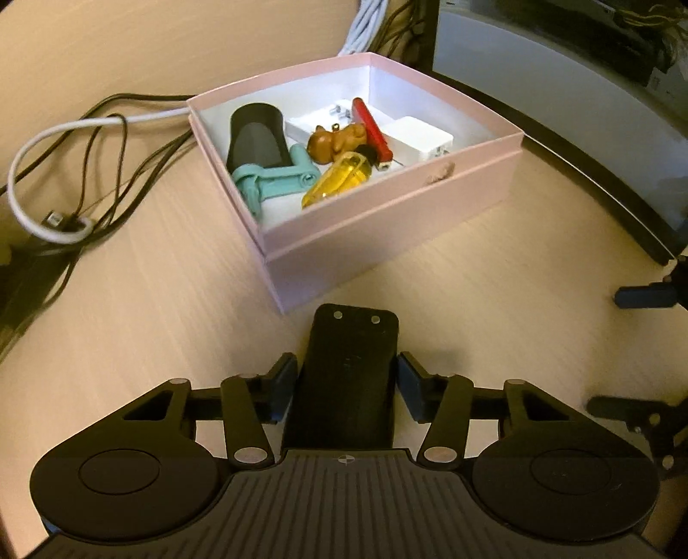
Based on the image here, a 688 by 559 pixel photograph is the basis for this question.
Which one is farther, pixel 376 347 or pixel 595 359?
pixel 595 359

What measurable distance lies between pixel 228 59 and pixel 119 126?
0.416ft

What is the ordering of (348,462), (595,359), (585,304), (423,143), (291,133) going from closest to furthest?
1. (348,462)
2. (595,359)
3. (585,304)
4. (423,143)
5. (291,133)

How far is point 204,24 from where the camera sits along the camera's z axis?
0.21m

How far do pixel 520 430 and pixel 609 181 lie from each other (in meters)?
0.30

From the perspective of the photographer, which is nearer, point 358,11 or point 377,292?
point 377,292

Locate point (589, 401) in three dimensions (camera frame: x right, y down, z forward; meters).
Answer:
(0.153, 0.075, 0.149)

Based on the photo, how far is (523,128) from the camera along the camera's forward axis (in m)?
0.28

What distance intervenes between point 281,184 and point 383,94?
16.0 centimetres

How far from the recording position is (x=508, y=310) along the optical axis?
187mm

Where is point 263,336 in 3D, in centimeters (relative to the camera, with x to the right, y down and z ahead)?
(-4.7, 3.1, 18.0)

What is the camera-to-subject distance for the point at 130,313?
187 millimetres

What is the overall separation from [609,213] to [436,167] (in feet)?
0.78

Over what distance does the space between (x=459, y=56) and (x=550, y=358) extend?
0.32m

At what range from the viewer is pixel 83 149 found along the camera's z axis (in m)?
0.21

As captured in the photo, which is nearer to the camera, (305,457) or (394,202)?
(305,457)

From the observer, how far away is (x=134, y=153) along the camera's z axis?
0.26 meters

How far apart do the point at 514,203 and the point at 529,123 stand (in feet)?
0.37

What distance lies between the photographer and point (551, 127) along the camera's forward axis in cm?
25.0

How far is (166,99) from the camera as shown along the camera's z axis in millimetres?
231

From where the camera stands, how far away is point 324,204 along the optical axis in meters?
0.14

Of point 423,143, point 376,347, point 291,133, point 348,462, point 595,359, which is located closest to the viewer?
point 348,462

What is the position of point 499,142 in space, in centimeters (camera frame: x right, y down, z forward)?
(10.1, -9.2, 18.1)
